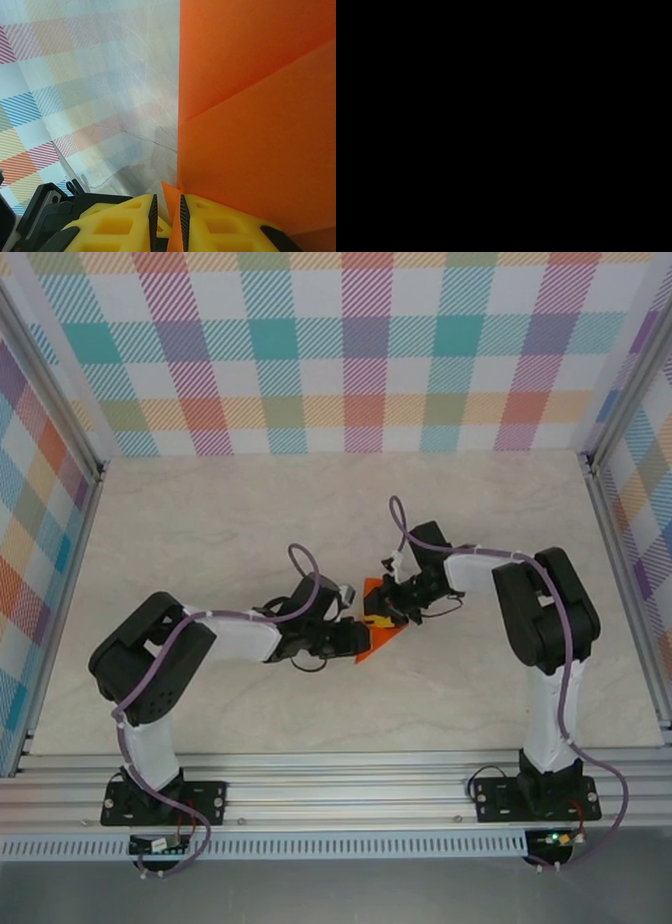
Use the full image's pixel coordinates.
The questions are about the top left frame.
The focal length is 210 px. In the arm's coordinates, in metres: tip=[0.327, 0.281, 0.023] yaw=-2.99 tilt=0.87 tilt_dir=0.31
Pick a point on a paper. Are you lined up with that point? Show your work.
Paper: pixel (252, 132)
Spot straight below the gripper: (183, 193)
Error right in the picture ≈ 0.024 m
Error up in the picture ≈ 0.047 m
Picture right, in the arm's axes = (cos(yaw), sin(yaw)) = (cos(-2.99), sin(-2.99)) = (-0.989, -0.151)
Picture up, in the arm's axes = (-sin(yaw), cos(yaw)) = (0.151, -0.989)
Move = error right × picture right + error up × picture up = 0.024 × (-0.989, -0.151) + 0.047 × (0.151, -0.989) = (-0.017, -0.050) m
New position = tip + move = (0.327, 0.281) + (-0.017, -0.050) = (0.310, 0.231) m
Distance to move = √((-0.017)² + (-0.050)²) = 0.053 m
Lined up (within 0.02 m)? 0.053 ≥ 0.02, so no
